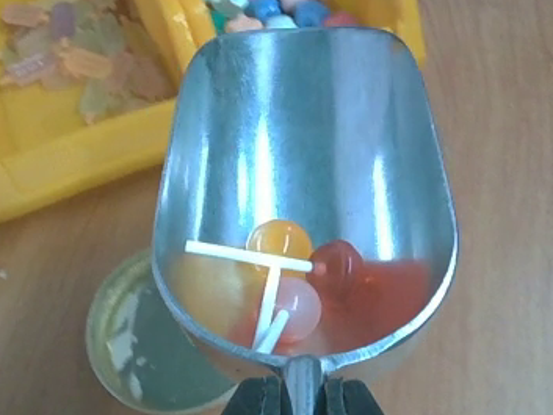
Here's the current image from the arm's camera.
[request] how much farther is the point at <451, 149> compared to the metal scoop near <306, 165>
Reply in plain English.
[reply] The point at <451, 149> is farther by 19.3 cm.
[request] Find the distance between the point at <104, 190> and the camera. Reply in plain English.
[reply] Looks like 33.9 cm.
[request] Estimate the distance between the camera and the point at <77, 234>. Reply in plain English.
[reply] Around 32.6 cm.
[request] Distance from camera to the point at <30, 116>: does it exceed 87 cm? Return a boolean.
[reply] False
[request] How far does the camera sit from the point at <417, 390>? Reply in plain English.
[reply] 27.4 cm.
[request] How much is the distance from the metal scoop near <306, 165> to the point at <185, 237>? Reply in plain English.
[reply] Roughly 3.8 cm in a straight line.
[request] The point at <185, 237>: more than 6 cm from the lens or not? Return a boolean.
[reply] True
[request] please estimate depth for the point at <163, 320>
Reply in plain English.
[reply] Looks like 29.7 cm.
